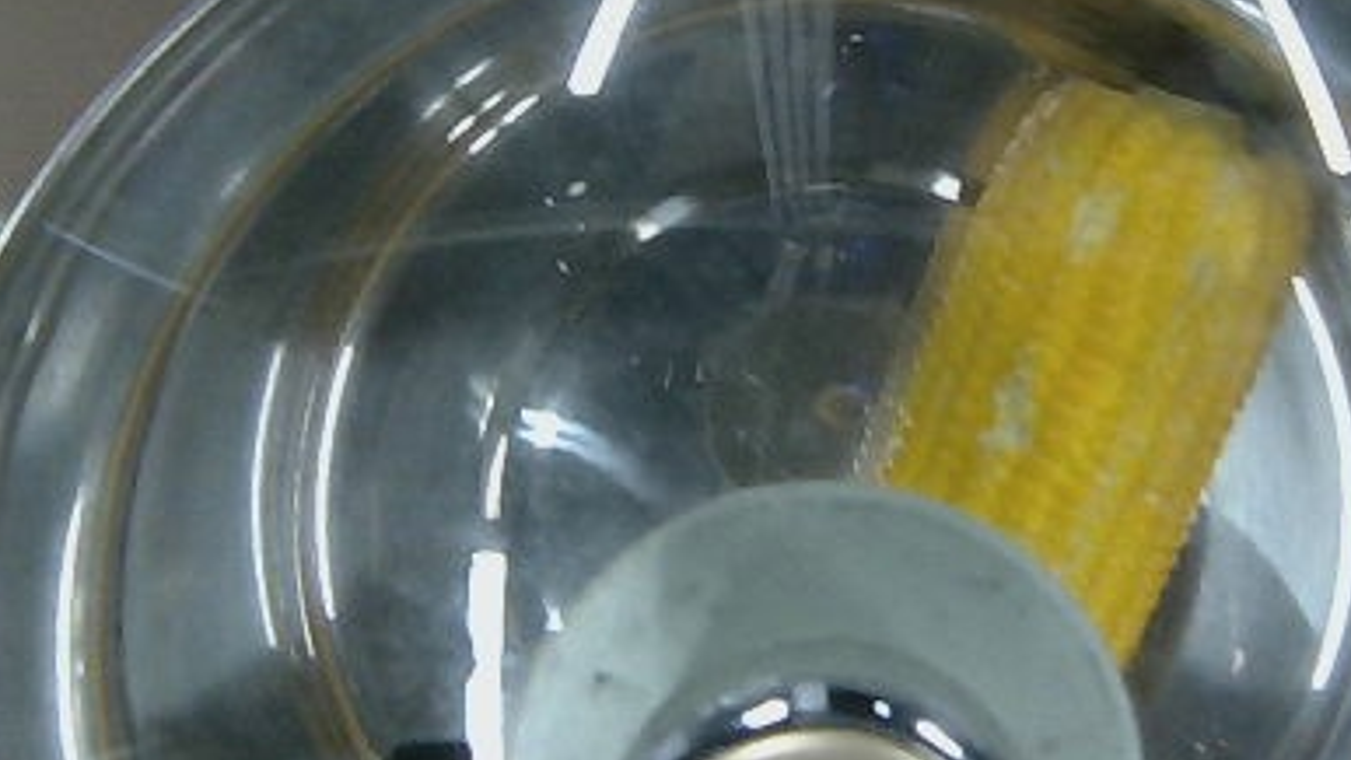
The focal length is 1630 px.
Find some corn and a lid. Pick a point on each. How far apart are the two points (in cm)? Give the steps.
Corn: pixel (1104, 299), depth ≈ 24.3 cm
Lid: pixel (390, 355), depth ≈ 27.0 cm
Offset in the image plane ≈ 11.5 cm
Depth offset = 27.0 − 24.3 = 2.7 cm
Total distance = √(offset in the image plane² + depth offset²) = √(11.5² + 2.7²) = 11.8 cm
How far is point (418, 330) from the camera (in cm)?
27.3
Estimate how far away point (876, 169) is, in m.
0.289
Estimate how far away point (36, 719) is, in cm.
21.5
